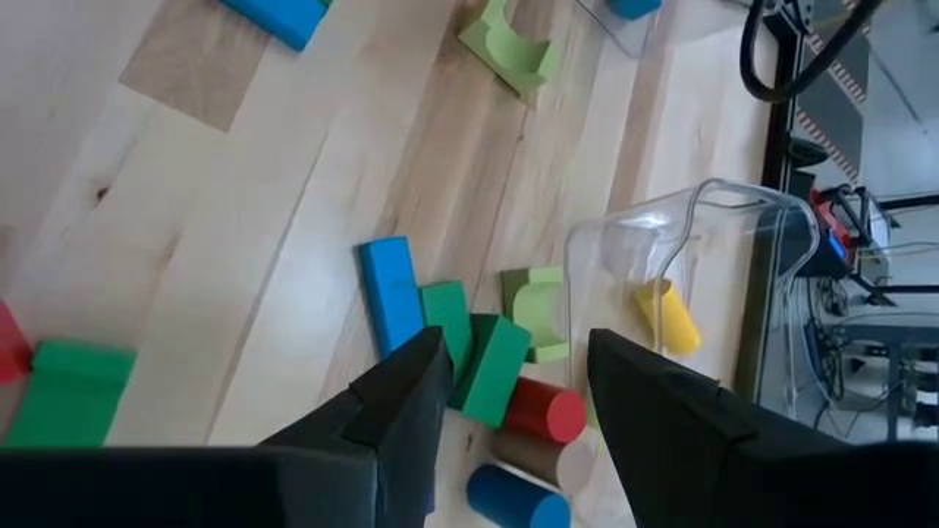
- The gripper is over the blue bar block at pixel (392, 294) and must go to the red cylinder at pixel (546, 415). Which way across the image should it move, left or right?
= right
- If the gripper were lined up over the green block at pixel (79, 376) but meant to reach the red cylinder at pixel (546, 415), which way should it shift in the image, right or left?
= right
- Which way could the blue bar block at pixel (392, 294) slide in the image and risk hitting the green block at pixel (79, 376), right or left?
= left
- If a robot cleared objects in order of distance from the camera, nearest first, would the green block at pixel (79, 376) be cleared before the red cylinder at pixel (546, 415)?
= yes
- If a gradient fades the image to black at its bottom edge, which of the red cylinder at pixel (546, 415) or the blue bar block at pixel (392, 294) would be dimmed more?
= the red cylinder
